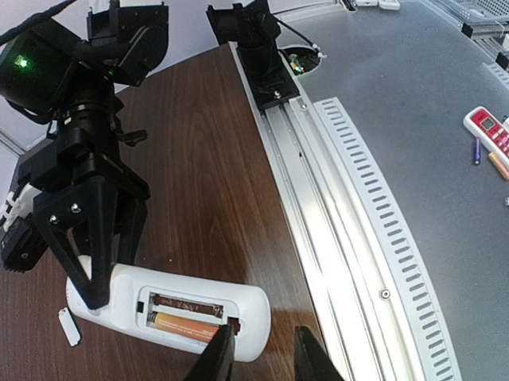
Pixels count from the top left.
* **jaw alignment to the orange battery at (491, 156):** Right: 308 mm; up: 29 mm
* **approach-axis distance from the gripper tips to the orange battery at (491, 156):** 206 mm
